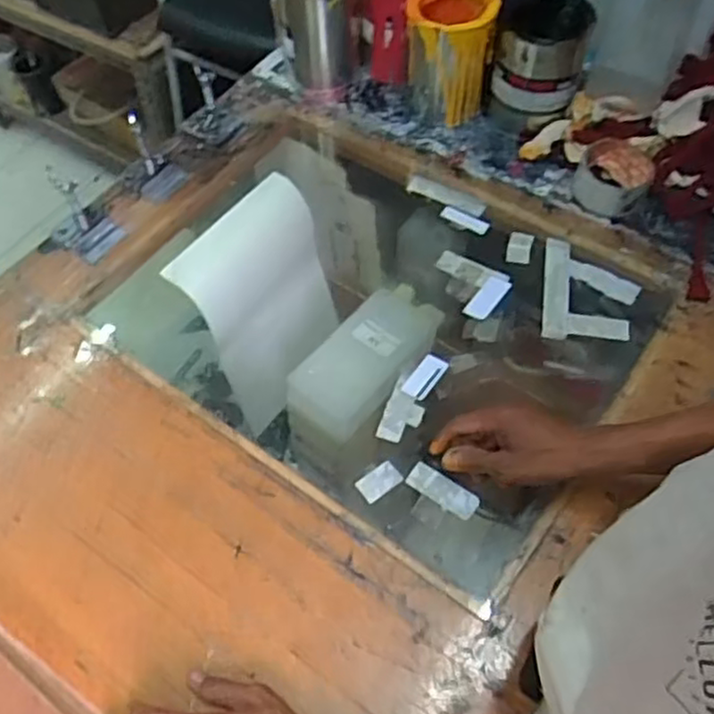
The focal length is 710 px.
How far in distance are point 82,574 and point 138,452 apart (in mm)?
130

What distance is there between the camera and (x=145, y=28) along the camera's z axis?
143.6 centimetres

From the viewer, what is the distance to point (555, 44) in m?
0.84

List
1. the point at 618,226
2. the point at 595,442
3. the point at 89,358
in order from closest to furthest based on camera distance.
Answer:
1. the point at 595,442
2. the point at 89,358
3. the point at 618,226

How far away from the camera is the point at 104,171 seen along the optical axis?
75.48 inches

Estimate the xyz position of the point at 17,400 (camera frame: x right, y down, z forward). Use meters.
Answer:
(-0.358, 0.046, 0.733)

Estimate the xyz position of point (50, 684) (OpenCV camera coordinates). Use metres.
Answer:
(-0.257, 0.275, 0.578)

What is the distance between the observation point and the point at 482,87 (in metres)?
0.90

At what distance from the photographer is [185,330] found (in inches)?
57.28

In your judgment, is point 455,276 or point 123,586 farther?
point 455,276

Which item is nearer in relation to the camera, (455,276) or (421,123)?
(455,276)

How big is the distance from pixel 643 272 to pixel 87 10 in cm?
124.6

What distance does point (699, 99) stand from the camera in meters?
0.91

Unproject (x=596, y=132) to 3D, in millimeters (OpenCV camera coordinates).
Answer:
(296, -277, 912)

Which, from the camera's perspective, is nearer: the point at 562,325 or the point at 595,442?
the point at 595,442

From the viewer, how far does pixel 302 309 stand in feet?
3.11

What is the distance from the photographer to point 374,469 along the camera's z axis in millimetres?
691

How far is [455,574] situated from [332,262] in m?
0.60

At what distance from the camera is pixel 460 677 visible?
23.11 inches

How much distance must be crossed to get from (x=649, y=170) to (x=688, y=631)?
64.7 centimetres

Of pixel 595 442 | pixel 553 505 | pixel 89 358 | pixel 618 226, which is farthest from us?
pixel 618 226

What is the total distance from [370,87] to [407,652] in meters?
0.72

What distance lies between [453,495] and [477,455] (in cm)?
5.4
